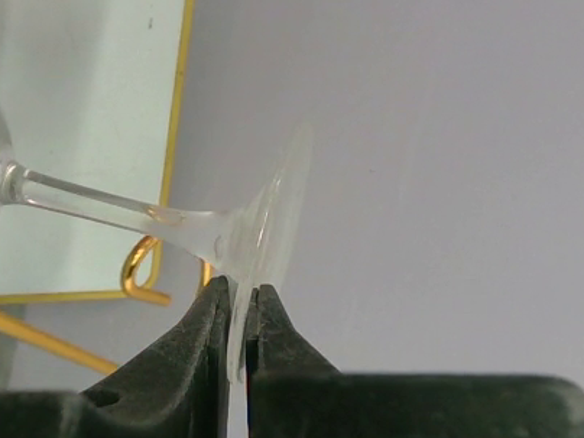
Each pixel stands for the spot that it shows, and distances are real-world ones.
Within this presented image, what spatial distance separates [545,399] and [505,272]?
36.2 cm

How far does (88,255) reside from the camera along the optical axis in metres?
0.410

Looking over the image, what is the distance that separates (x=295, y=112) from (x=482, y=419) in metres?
0.413

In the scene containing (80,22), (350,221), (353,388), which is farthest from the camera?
(350,221)

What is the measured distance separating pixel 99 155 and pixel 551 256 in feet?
1.013

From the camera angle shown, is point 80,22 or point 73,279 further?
point 73,279

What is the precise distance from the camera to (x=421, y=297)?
1.287ft

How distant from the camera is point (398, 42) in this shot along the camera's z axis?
411mm

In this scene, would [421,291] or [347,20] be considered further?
[347,20]

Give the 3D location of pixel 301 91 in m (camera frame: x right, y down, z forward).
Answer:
(0.007, -0.097, 0.435)

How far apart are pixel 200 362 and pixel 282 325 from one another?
0.95 inches

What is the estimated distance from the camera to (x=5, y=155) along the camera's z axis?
15.9 cm

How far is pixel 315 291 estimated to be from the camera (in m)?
0.420

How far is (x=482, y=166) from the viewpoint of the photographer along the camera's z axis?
38.5cm

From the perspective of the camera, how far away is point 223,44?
462 millimetres

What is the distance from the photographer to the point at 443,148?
39.5 cm

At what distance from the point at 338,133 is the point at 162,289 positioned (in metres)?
0.190

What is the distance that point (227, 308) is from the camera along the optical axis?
12.0 centimetres

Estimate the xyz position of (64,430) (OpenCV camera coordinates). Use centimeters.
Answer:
(-1.3, 1.2, 3.1)

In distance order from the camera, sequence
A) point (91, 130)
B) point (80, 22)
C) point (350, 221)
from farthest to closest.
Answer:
point (350, 221), point (91, 130), point (80, 22)

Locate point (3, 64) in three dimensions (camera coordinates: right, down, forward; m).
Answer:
(-0.180, -0.096, 0.345)
